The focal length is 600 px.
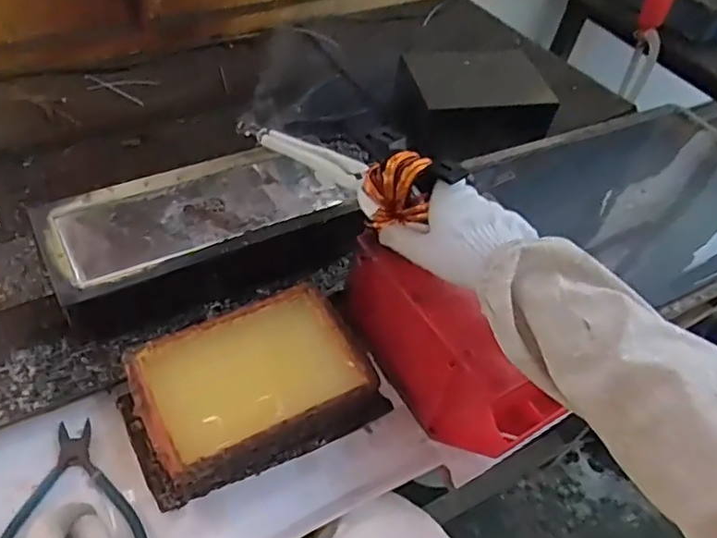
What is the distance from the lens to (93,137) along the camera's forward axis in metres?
0.819

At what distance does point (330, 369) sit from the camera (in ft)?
1.859

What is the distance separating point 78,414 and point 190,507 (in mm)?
141

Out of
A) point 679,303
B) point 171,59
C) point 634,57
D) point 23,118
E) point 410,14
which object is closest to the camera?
point 679,303

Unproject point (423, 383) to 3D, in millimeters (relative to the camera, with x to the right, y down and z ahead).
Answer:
(61, 108, 587)

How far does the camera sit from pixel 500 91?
3.120 feet

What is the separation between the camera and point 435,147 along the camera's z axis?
931 mm

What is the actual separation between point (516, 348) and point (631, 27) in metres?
1.349

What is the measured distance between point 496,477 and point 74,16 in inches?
52.60

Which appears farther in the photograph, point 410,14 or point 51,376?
point 410,14

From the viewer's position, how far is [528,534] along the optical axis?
1374 millimetres

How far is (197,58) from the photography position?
1016 mm

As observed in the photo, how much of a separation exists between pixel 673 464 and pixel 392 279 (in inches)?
11.17

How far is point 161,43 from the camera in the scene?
3.294 ft

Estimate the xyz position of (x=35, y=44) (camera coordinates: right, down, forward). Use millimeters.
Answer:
(-522, -362, 928)

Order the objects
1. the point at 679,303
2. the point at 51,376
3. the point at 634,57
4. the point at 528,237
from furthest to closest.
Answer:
the point at 634,57
the point at 679,303
the point at 51,376
the point at 528,237

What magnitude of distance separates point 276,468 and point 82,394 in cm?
20.0

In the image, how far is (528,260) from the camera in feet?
1.413

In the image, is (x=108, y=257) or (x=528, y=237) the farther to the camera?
(x=108, y=257)

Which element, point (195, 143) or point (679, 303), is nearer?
point (679, 303)

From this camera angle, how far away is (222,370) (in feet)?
1.800

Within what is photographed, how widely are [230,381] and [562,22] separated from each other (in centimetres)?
149.3

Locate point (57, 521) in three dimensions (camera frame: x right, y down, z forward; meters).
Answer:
(-0.225, 0.189, 0.443)
